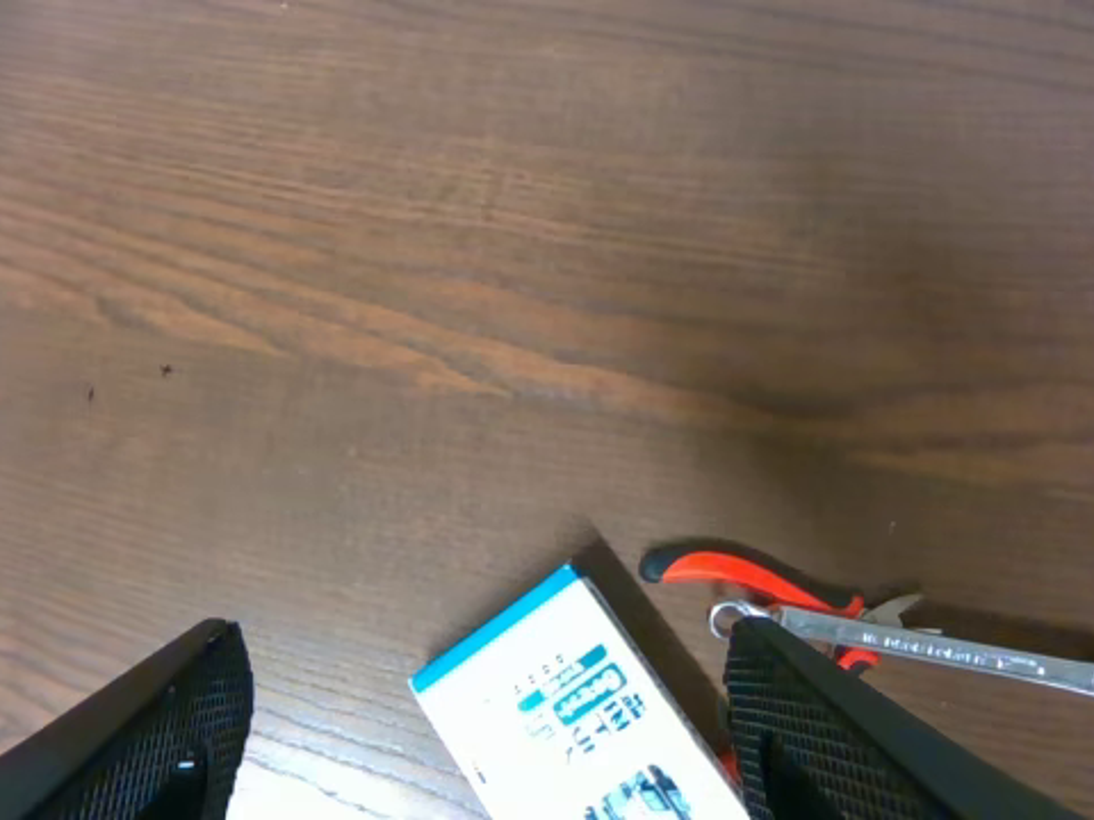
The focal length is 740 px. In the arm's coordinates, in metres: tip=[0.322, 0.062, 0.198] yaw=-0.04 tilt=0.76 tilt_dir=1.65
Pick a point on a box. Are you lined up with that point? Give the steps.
Box: pixel (575, 743)
Where the gripper would land if it went straight down: (533, 662)
Offset right in the picture: about 0.014 m
Offset up in the picture: about -0.026 m
Picture right, in the arm's axes = (cos(yaw), sin(yaw)) = (cos(-0.04), sin(-0.04)) = (0.999, -0.040)
Picture up, in the arm's axes = (-sin(yaw), cos(yaw)) = (0.040, 0.999)
Move = offset right * picture right + offset up * picture up = 0.014 * (0.999, -0.040) + (-0.026) * (0.040, 0.999) = (0.013, -0.027) m
New position = tip + move = (0.322, 0.062) + (0.013, -0.027) = (0.335, 0.035) m
Length of the move = sqrt(0.013^2 + (-0.027)^2) = 0.030 m
Lined up (within 0.02 m)? 0.030 >= 0.02, so no
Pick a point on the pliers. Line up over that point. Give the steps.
Pliers: pixel (691, 559)
Where the gripper would land if it went straight down: (533, 662)
Offset right in the picture: about 0.062 m
Offset up in the picture: about 0.038 m
Picture right, in the arm's axes = (cos(yaw), sin(yaw)) = (cos(-0.04), sin(-0.04)) = (0.999, -0.040)
Picture up, in the arm's axes = (-sin(yaw), cos(yaw)) = (0.040, 0.999)
Move = offset right * picture right + offset up * picture up = 0.062 * (0.999, -0.040) + 0.038 * (0.040, 0.999) = (0.063, 0.035) m
New position = tip + move = (0.322, 0.062) + (0.063, 0.035) = (0.385, 0.097) m
Length of the move = sqrt(0.063^2 + 0.035^2) = 0.072 m
Already lined up (within 0.02 m)? 0.072 >= 0.02, so no
